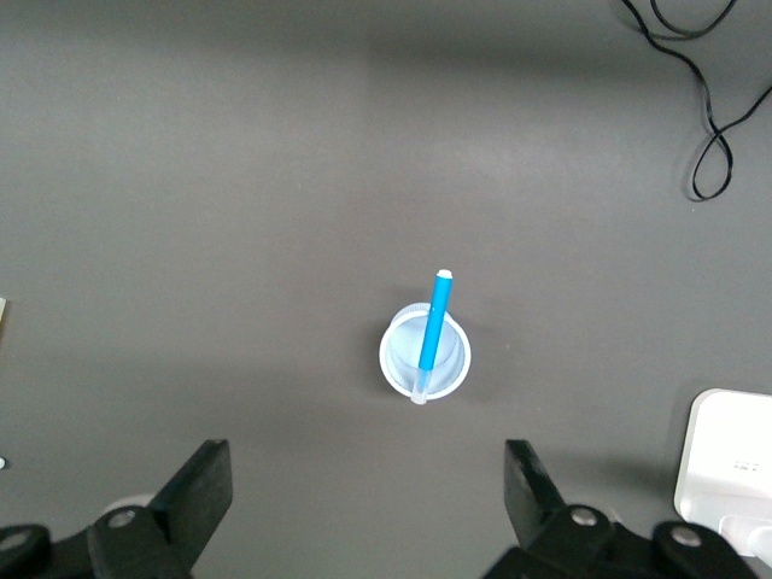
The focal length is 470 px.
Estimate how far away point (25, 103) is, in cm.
55.6
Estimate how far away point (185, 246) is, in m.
0.56
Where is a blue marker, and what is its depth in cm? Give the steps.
Position in the image: (443, 282)
Endpoints: (417, 403), (446, 270)
Apparent size = √((446 - 417)² + (403 - 270)²) = 136 px
Actual size ≈ 13.4 cm
Depth = focal length × actual size / apparent size = 470 × 13.4 / 136 = 46.3 cm
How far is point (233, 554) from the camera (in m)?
0.61
